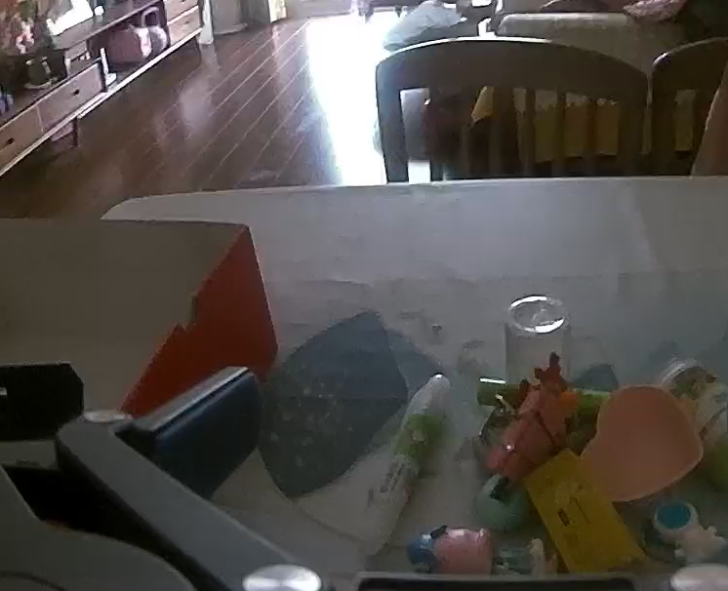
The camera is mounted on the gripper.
Q1. Length of the straight line joining the box at (x=57, y=292) and the pink heart lid at (x=640, y=442)?
A1. 46.7 centimeters

Q2. From where this photo was taken, how far away is the box at (x=57, y=292)?
A2. 58.3 centimeters

Q3. Need the farther of the surface at (x=655, y=93) and the surface at (x=17, y=3) from the camera.
A3. the surface at (x=17, y=3)

Q4. Give the depth of the pink heart lid at (x=640, y=442) relative to the camera.
A4. 40.0 centimeters

Q5. How far does the camera sit from the surface at (x=104, y=570)?
A5. 6.2 centimeters

Q6. Depth reading at the surface at (x=384, y=317)?
A6. 57.5 centimeters

